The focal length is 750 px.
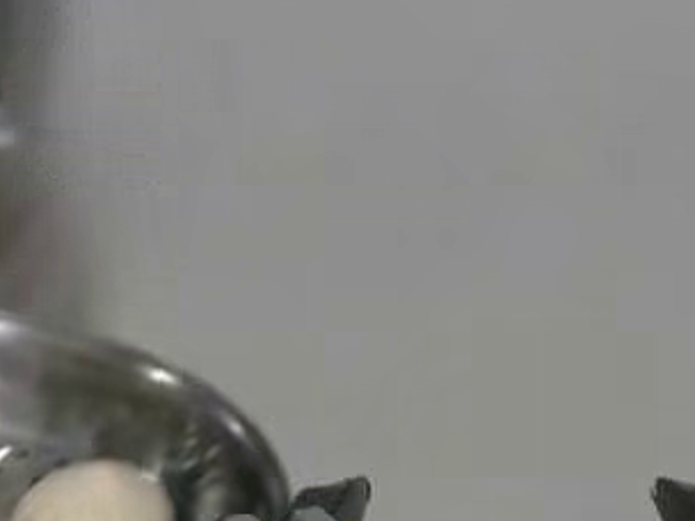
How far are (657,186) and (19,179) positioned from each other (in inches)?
41.00

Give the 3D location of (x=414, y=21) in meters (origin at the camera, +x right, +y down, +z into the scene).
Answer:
(0.056, -0.189, 0.608)

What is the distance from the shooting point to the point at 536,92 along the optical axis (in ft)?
1.655

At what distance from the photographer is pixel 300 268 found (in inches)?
27.68

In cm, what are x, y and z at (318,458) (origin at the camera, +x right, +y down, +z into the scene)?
(-2.3, 17.4, 66.1)

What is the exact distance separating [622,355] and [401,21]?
0.334m

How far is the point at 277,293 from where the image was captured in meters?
0.726

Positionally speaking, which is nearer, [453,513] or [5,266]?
[453,513]

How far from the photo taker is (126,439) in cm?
45.2

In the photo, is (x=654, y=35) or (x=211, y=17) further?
(x=211, y=17)

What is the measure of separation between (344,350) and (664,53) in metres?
0.350

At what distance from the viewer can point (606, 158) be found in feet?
1.500

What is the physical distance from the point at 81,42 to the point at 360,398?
72.6cm

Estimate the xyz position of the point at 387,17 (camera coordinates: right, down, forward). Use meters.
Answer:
(0.036, -0.199, 0.635)

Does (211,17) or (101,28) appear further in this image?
(101,28)

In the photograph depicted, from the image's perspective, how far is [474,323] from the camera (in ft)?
1.749

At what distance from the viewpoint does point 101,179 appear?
1.025 metres

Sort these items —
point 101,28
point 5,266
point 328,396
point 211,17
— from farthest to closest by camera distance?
point 5,266
point 101,28
point 211,17
point 328,396

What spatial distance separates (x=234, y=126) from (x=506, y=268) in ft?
1.293

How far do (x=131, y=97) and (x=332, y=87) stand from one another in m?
0.385

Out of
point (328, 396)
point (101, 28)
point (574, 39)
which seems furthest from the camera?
point (101, 28)

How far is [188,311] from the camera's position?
844 mm

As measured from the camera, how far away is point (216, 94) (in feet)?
2.753
